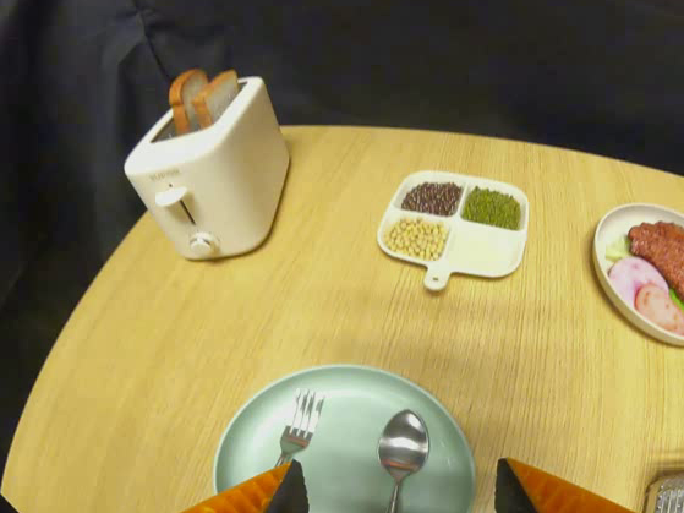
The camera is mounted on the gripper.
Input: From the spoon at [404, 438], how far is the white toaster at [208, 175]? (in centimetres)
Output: Approx. 34.4 centimetres
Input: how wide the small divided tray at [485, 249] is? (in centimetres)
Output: Approx. 17.4 centimetres
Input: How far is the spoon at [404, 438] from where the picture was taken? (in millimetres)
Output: Approx. 323 millimetres
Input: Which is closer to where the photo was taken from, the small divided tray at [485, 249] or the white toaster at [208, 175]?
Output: The white toaster
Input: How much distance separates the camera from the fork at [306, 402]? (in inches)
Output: Approx. 13.6 inches
